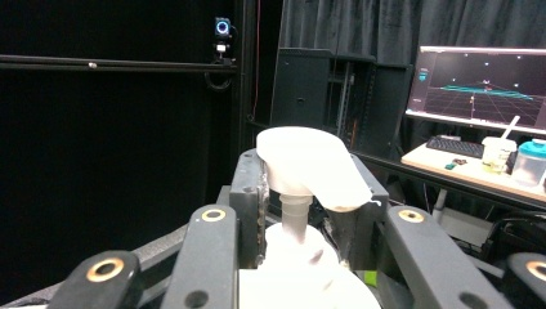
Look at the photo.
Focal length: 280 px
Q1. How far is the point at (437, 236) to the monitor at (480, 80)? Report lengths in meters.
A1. 1.56 m

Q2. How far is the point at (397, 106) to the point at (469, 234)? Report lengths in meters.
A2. 0.77 m

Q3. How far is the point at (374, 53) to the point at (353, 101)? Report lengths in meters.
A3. 0.35 m

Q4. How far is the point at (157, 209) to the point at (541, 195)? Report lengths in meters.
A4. 1.58 m

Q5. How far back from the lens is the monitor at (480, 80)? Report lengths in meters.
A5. 1.28 m

